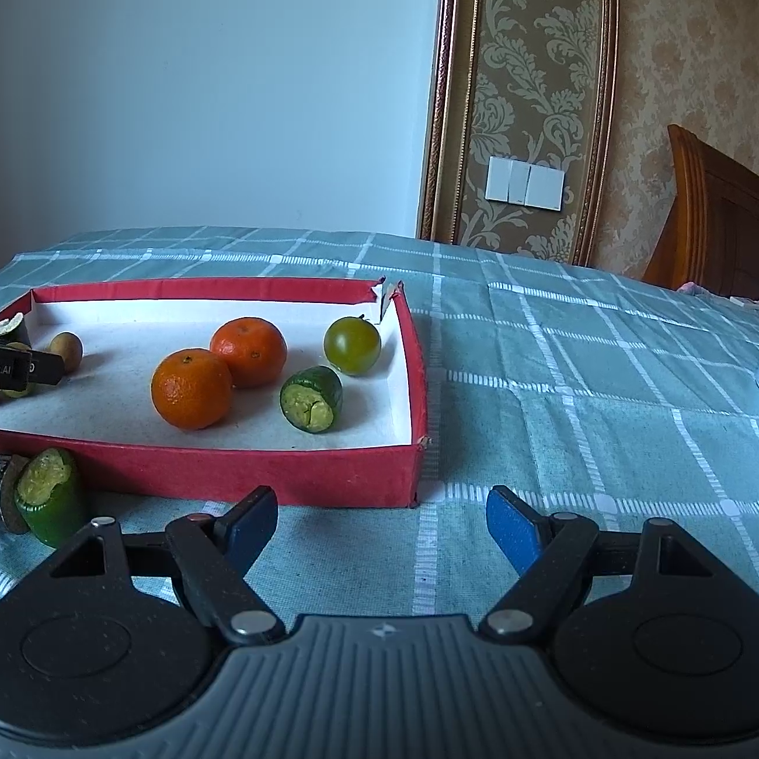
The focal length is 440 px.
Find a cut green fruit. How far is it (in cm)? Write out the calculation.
Position in the image: (310, 396)
Endpoints: (311, 367), (311, 432)
Apparent size = 432 − 367 = 65 px
True size ≈ 3.2 cm
Depth = focal length × true size ÷ apparent size = 440 × 3.2 ÷ 65 = 21.7 cm
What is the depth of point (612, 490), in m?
0.199
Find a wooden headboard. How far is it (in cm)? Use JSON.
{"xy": [735, 235], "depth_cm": 84.0}
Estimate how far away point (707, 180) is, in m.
0.773
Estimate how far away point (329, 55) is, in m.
0.658
